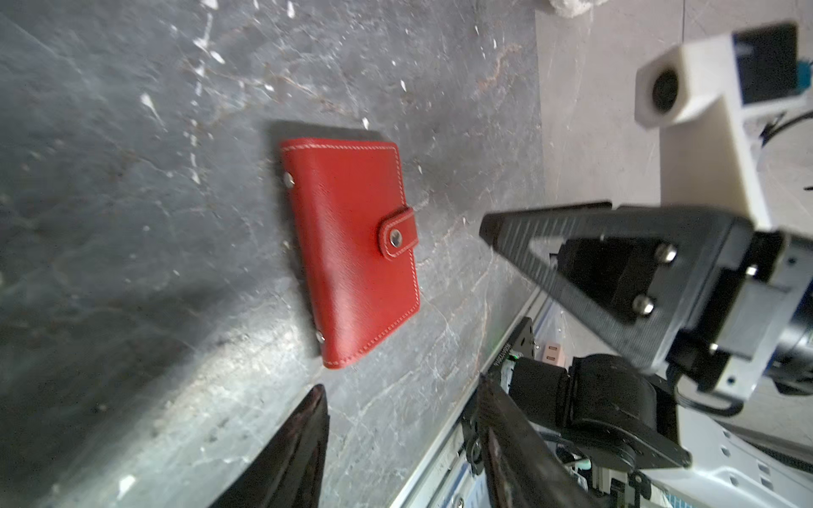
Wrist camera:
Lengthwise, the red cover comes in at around 10.5 centimetres.
